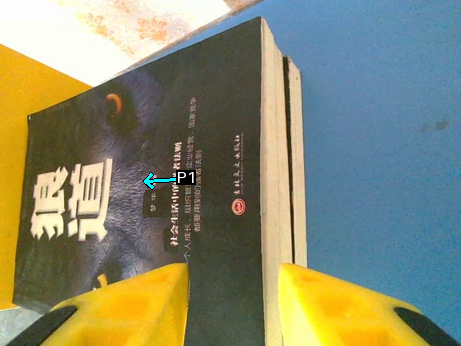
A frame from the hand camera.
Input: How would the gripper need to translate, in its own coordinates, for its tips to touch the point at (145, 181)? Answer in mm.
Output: 45 to the left, 5 up, 57 forward
